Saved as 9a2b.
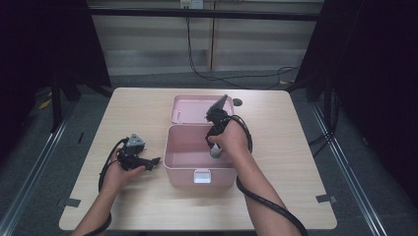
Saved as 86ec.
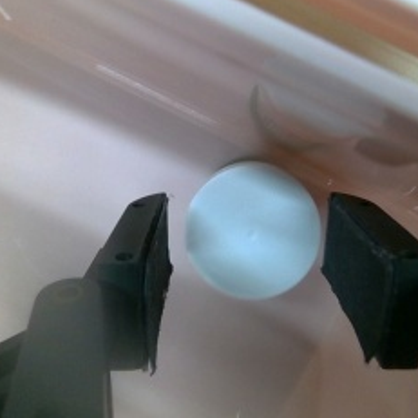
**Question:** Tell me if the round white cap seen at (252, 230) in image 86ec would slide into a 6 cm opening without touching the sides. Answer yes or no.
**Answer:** Yes.

